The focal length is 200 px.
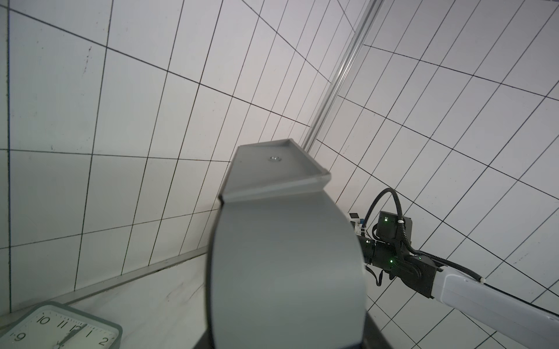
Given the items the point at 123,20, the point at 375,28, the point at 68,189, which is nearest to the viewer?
the point at 123,20

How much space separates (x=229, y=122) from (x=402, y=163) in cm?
50.7

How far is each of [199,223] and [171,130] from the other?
299mm

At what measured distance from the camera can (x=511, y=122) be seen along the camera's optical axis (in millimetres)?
459

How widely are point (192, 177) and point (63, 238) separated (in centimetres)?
23.8

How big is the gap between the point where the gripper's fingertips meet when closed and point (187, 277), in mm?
550

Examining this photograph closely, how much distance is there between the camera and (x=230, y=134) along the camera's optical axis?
1.668 ft

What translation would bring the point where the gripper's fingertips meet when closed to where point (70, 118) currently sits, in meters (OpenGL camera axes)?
(-0.320, 0.127, -0.190)

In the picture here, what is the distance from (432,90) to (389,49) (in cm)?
18.0

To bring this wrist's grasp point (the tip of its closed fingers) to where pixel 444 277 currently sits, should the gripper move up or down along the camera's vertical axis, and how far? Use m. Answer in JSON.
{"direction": "down", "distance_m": 0.123}

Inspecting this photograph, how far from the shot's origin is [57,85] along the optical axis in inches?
10.31

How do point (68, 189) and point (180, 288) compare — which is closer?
point (68, 189)

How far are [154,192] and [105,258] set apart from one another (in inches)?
6.64

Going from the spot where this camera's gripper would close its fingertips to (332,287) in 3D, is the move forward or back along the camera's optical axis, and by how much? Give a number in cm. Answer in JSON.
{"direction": "back", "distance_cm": 4.9}

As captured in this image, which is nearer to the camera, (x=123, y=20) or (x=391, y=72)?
(x=123, y=20)

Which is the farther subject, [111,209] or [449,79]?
[449,79]

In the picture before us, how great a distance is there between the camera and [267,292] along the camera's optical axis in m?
0.045

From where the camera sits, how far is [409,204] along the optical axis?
0.584 m

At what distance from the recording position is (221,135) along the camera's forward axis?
0.489m

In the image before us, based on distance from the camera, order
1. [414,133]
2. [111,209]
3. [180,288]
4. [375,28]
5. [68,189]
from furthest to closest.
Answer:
[375,28] > [414,133] > [180,288] > [111,209] > [68,189]

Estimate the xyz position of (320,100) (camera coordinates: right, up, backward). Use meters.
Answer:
(0.114, 0.254, -0.715)

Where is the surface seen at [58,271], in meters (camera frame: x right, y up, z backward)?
(-0.443, -0.173, -0.376)

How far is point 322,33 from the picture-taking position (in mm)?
547

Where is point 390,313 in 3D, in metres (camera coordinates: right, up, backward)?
(0.318, -0.411, -0.621)

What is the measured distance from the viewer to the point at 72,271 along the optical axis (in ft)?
1.293

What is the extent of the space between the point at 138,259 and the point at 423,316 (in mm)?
794

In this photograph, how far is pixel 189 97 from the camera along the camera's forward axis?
0.387 m
